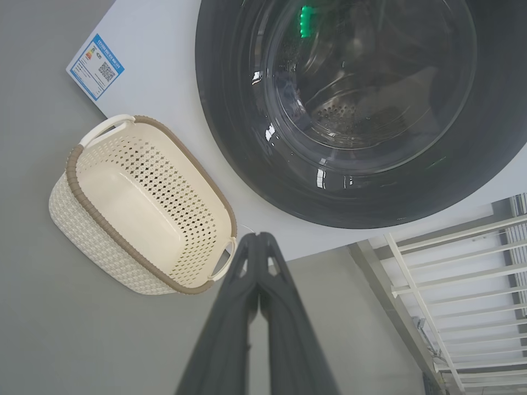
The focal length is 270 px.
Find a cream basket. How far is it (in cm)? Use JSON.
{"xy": [140, 209], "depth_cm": 54.4}
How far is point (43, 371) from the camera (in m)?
0.329
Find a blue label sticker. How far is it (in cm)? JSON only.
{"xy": [96, 70], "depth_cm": 47.0}
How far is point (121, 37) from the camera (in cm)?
42.7
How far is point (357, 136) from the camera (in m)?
0.447
